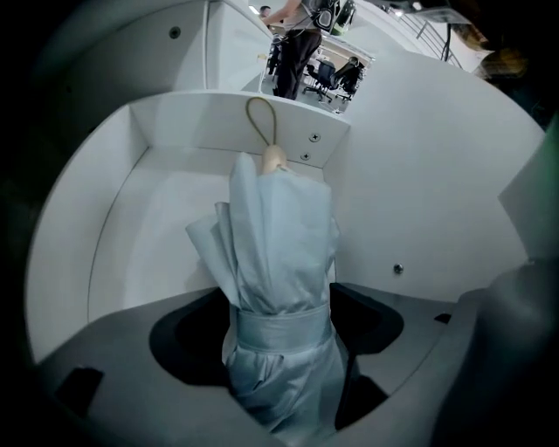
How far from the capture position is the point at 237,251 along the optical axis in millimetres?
75

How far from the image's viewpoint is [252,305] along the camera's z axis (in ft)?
0.236

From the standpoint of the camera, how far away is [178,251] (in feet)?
0.362

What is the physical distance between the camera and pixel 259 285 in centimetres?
6.9

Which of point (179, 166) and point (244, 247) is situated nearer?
point (244, 247)

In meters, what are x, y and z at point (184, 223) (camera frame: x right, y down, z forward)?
(-0.099, 0.000, 0.121)

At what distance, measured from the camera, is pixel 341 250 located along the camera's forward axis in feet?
0.454

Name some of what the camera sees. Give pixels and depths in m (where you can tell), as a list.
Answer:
- pale blue folded umbrella (280, 235): 0.075 m
- open white drawer (148, 228)
- tan loop cord (259, 121)

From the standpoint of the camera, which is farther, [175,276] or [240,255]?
[175,276]

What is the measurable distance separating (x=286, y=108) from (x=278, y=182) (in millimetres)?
107

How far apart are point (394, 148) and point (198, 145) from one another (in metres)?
0.222

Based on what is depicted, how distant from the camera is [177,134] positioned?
131 millimetres

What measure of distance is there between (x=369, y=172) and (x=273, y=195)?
0.328 ft

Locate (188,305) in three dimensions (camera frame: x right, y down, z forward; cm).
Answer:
(-5.4, 4.8, 6.1)

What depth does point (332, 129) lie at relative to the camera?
0.449 feet

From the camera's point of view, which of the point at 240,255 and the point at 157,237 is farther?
the point at 157,237

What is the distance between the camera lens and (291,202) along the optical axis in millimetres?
81

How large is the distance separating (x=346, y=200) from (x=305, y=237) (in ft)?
0.295
